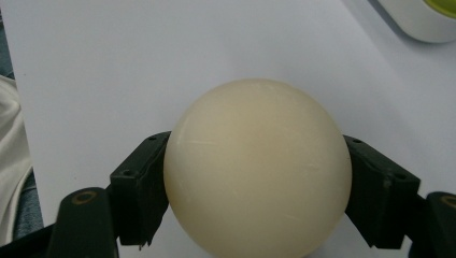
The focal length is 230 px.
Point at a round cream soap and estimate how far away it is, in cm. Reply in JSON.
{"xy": [258, 165], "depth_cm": 6.8}
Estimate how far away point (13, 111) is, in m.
0.241
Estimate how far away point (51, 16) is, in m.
0.166
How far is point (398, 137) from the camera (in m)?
0.133
